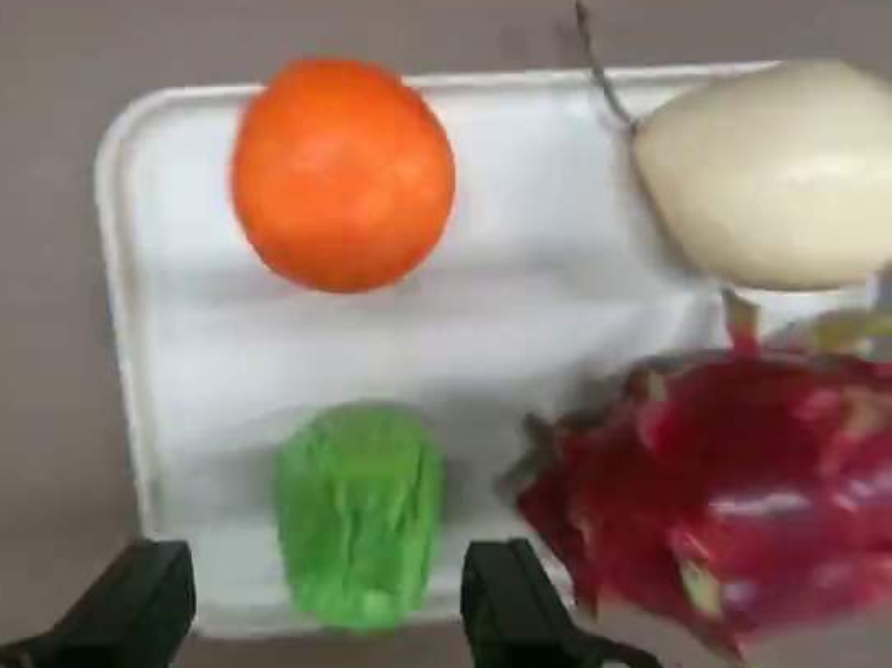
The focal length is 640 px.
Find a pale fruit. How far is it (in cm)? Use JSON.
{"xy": [786, 171], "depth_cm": 19.8}
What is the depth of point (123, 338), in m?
0.243
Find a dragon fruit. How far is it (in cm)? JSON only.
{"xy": [729, 498], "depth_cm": 19.3}
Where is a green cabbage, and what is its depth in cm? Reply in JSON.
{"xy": [360, 514], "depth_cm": 20.6}
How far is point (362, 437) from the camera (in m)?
0.224
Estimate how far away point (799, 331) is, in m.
0.266
